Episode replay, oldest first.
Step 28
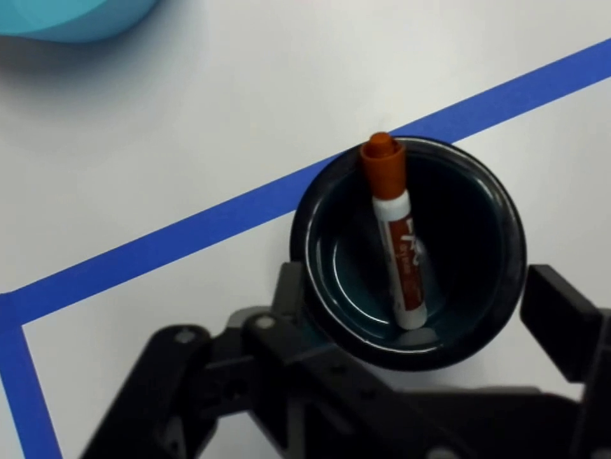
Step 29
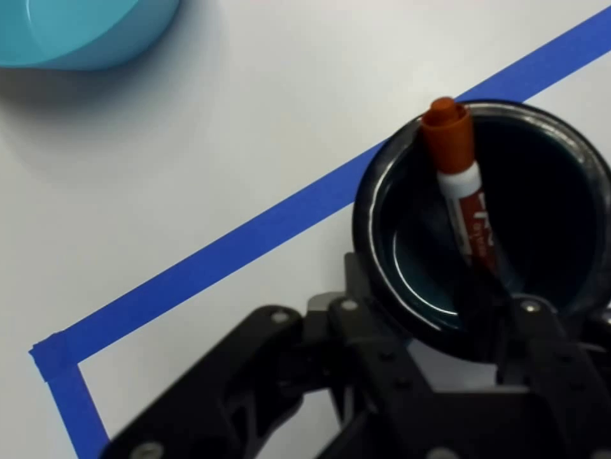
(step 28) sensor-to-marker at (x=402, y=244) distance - 22.1 cm.
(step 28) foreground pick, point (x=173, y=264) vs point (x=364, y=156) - Point (x=364, y=156).
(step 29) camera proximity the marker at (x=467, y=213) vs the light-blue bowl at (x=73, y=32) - The marker.
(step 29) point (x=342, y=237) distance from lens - 28.5 cm.
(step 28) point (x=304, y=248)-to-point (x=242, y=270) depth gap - 9.8 cm.
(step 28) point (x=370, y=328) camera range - 24.6 cm.
